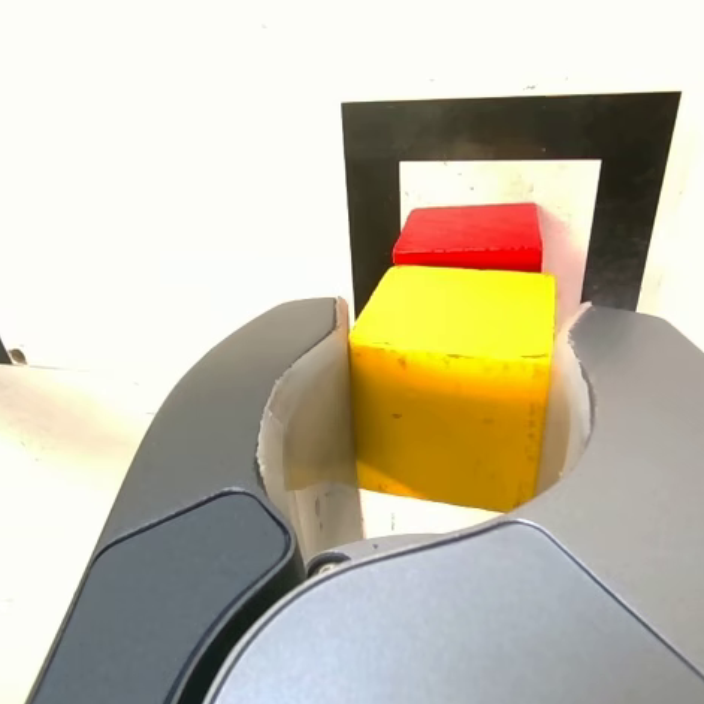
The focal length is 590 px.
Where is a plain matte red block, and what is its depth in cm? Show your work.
Pixel: (495, 235)
Endpoints: (399, 237), (540, 237)
Size in pixels = 540 − 399 = 141 px
Real size ≈ 3.9 cm
Distance from the camera = focal length × real size ÷ size in pixels = 590 × 3.9 ÷ 141 = 16.3 cm
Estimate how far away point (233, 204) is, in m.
0.208
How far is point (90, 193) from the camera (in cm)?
21.9
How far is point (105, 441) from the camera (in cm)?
29.0
